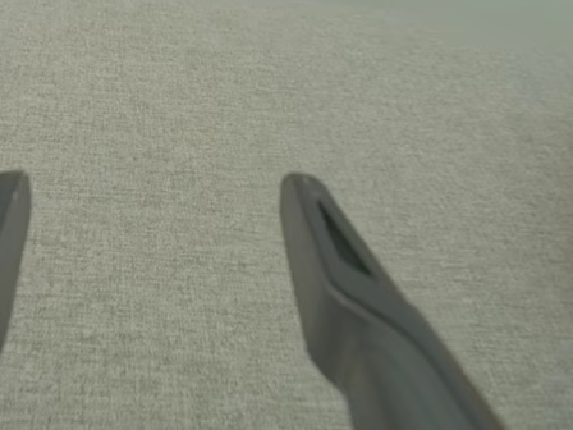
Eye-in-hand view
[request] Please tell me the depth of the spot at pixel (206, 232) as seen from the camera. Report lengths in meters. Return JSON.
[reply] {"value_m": 0.227}
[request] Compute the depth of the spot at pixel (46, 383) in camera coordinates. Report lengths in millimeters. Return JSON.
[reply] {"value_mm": 171}
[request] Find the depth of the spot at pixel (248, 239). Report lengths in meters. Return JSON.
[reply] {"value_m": 0.231}
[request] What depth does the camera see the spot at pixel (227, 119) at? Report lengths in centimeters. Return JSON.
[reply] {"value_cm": 28.1}
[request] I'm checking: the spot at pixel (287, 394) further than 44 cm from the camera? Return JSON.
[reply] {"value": false}
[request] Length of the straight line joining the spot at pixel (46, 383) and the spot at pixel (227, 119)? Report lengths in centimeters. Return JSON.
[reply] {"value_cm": 14.9}
